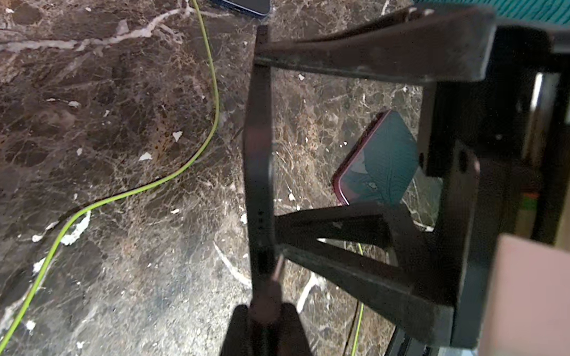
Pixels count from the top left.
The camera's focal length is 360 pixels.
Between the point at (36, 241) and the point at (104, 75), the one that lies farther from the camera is the point at (104, 75).
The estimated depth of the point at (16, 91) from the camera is 19.6 cm.
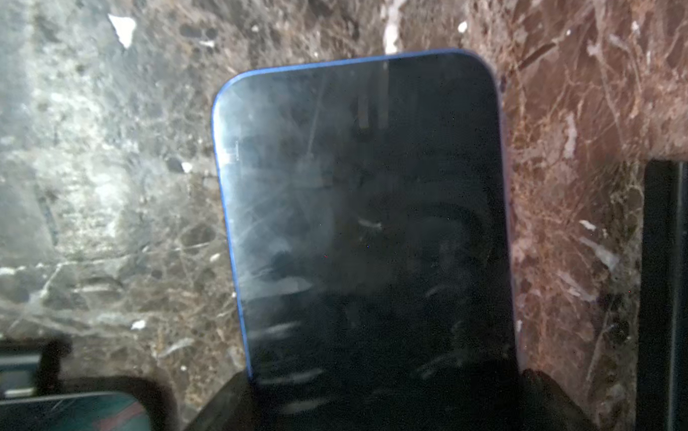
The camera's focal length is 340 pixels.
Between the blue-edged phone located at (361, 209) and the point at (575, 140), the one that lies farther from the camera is the point at (575, 140).
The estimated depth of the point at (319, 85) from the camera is 7.9 cm.
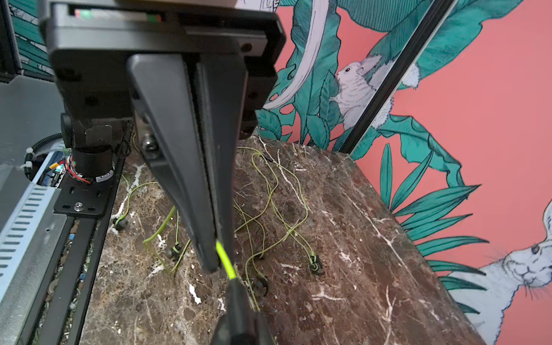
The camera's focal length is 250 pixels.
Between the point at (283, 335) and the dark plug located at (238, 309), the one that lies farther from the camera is the point at (283, 335).
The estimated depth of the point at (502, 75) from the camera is 63.7 cm.
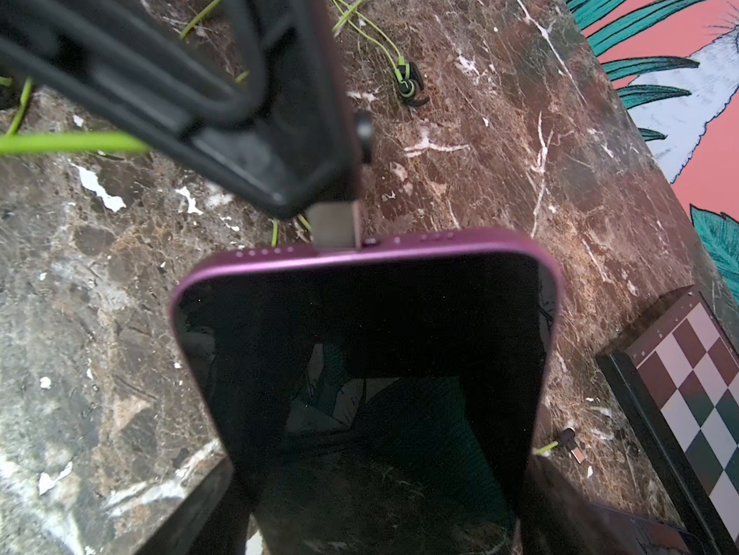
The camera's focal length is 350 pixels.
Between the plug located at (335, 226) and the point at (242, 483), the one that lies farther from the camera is the point at (242, 483).
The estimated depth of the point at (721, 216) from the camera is 42.3 cm.
